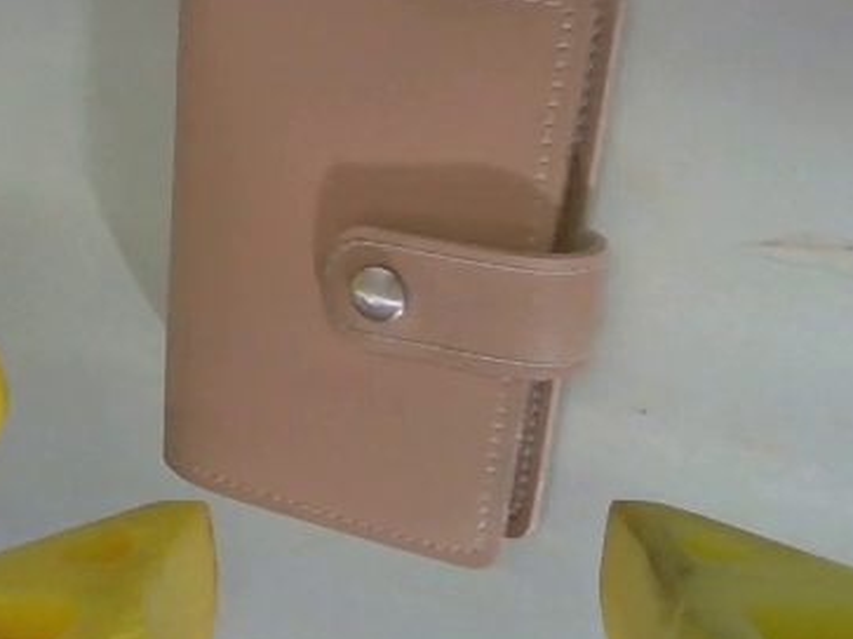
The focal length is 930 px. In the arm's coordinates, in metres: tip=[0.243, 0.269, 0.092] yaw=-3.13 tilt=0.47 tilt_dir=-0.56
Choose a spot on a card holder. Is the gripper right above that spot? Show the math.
Card holder: at (381, 245)
Where the gripper would land: (561, 351)
Offset right in the image ≈ -0.029 m
Offset up in the image ≈ 0.016 m
Image right, in the arm's axes = (cos(yaw), sin(yaw)) = (cos(-3.13), sin(-3.13)) = (-1.000, -0.012)
Image up, in the arm's axes = (-sin(yaw), cos(yaw)) = (0.012, -1.000)
Move = offset right * image right + offset up * image up = -0.029 * (-1.000, -0.012) + 0.016 * (0.012, -1.000) = (0.029, -0.016) m
Goal = tip + move = (0.243, 0.269) + (0.029, -0.016) = (0.272, 0.253) m
Distance to move = sqrt(0.029^2 + (-0.016)^2) = 0.033 m
Lined up (within 0.02 m)? 0.033 >= 0.02, so no
